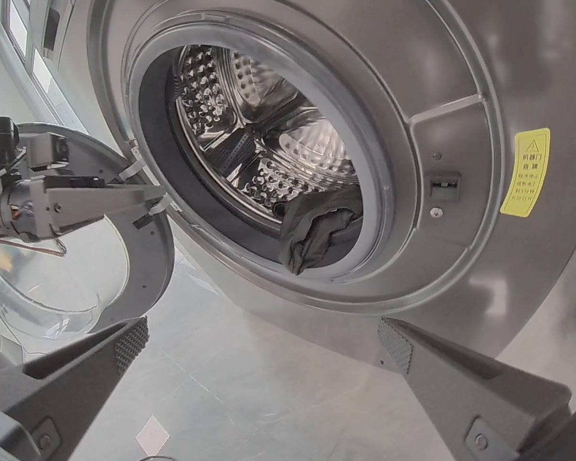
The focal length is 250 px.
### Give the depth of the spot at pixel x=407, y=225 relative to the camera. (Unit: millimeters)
179

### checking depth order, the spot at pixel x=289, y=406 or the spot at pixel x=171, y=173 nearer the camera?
spot at pixel x=171, y=173

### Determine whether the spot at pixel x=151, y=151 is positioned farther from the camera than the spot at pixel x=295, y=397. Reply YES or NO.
NO

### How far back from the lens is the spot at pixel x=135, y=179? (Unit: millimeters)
339

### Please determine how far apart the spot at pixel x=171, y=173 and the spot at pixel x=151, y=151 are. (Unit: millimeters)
49

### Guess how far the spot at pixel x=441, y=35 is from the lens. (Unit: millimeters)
80

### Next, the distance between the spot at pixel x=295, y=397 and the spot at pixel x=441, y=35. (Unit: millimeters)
613

